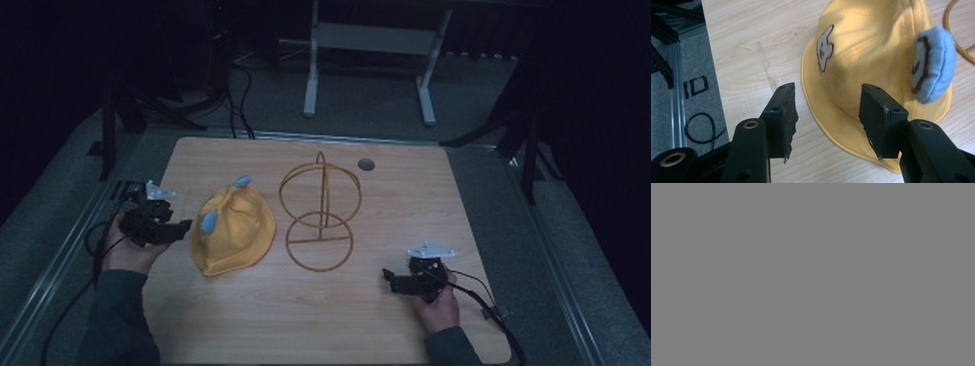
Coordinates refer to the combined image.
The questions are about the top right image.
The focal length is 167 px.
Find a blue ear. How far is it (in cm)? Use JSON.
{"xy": [934, 69], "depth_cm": 8.3}
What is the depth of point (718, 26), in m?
0.301
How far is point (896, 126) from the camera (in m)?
0.074
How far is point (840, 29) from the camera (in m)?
0.153
